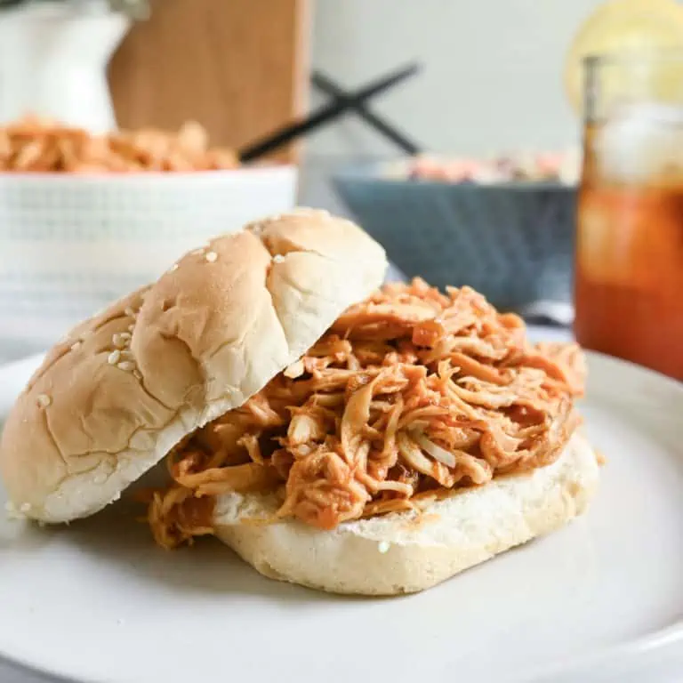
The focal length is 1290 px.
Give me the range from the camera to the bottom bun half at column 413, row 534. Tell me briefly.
I'd say 36.7 centimeters.
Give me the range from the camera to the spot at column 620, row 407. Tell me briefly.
I'd say 46.1 centimeters.
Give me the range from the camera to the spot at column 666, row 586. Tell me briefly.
I'd say 35.3 centimeters.
